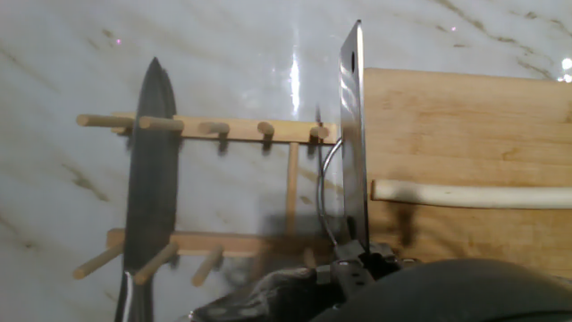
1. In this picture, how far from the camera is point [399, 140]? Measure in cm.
38.3cm
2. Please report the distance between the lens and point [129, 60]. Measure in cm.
39.1cm
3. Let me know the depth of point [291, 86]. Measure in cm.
39.6cm
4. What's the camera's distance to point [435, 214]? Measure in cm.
38.7cm
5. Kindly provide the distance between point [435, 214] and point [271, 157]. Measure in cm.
16.7cm
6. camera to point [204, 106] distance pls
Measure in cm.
39.6cm
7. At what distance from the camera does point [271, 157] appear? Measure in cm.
39.9cm
